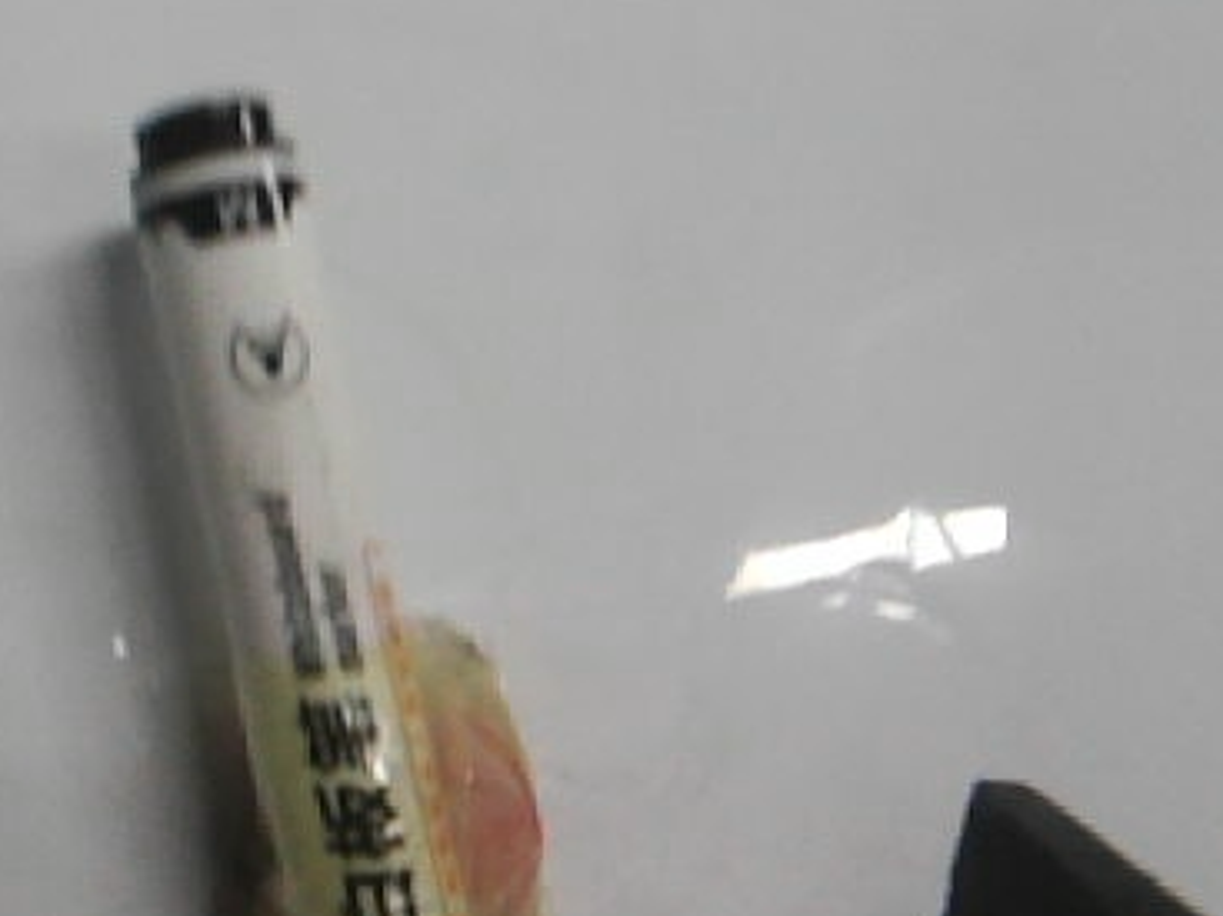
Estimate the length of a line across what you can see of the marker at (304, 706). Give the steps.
Actual span ≈ 1.5 cm
Edge pixels: (244, 719), (413, 684)
Span in the image = √((413 - 244)² + (719 - 684)²) = 173 px
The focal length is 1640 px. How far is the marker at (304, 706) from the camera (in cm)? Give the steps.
Distance = focal length · actual span / span in the image = 1640 · 1.5 / 173 = 14.2 cm
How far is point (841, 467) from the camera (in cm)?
19.0
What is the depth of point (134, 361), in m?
0.16
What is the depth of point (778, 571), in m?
0.18
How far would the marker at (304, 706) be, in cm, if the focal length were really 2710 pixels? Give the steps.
Distance = focal length · actual span / span in the image = 2710 · 1.5 / 173 = 23.5 cm
